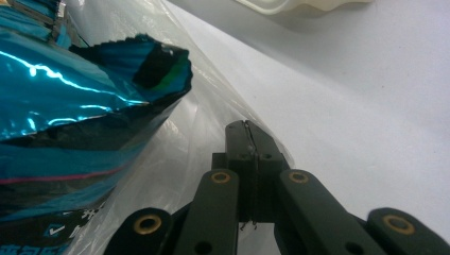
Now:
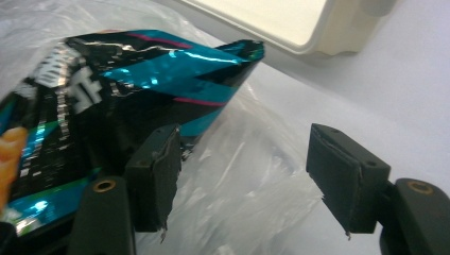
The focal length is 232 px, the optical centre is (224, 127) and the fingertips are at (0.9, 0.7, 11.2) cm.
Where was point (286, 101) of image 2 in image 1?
[252, 95]
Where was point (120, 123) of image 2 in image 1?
out of view
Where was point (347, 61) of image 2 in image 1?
[352, 18]
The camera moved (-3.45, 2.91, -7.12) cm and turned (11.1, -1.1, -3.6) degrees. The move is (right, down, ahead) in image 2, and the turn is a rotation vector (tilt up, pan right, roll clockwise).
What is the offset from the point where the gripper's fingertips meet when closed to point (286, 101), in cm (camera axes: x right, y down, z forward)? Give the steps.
Match in image 1: (252, 95)
Lens distortion: small
Without the rotation = (252, 95) rotated by (-11.1, 1.1, 3.6) degrees = (257, 142)
Parallax in y = 142 - 101 = 41 px
Pixels from centre = 142 - 127 = 15 px
Depth = (focal length * move down - pixels from centre * move ahead) / parallax = (232 * 2.91 - 15 * (-7.12)) / 41 = (675.12 - (-106.8)) / 41 = 781.92 / 41 = 19.1 cm
Right of the camera = (x - centre x) * depth / focal length = (286 - 224) * 19.1 / 232 = 5.1 cm
Down from the camera = (y - centre y) * depth / focal length = (101 - 127) * 19.1 / 232 = -2.1 cm
Offset = (right, down, depth) - fingertips = (5.1, -2.1, 19.1) - (0.9, 0.7, 11.2) = (4.2, -2.8, 7.9) cm
Between the fingers? no
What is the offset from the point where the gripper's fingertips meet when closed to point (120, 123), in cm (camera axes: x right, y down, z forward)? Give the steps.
Match in image 1: out of view, so can't triangulate
Depth by eye ~ 13.2 cm
Right of the camera = (x - centre x) * depth / focal length = (120 - 224) * 13.2 / 232 = -5.9 cm
Down from the camera = (y - centre y) * depth / focal length = (123 - 127) * 13.2 / 232 = -0.2 cm
Offset = (right, down, depth) - fingertips = (-5.9, -0.2, 13.2) - (0.9, 0.7, 11.2) = (-6.8, -0.9, 2.0) cm
Between the fingers? no
